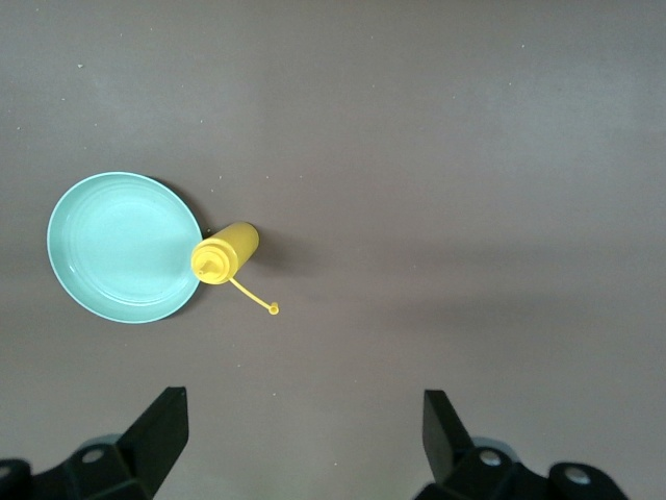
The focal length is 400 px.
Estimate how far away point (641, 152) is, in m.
0.525
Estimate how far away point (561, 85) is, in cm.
50.5
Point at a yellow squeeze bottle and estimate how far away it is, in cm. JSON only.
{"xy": [219, 257], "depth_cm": 38.8}
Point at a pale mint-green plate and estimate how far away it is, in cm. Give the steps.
Position in the image: (123, 236)
Endpoints: (118, 321), (128, 173)
Apparent span = √((128 - 118)² + (321 - 173)²) = 148 px
Actual span ≈ 19.6 cm
Distance from the camera = focal length · actual span / apparent span = 400 · 19.6 / 148 = 53.0 cm
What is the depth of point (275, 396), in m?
0.591
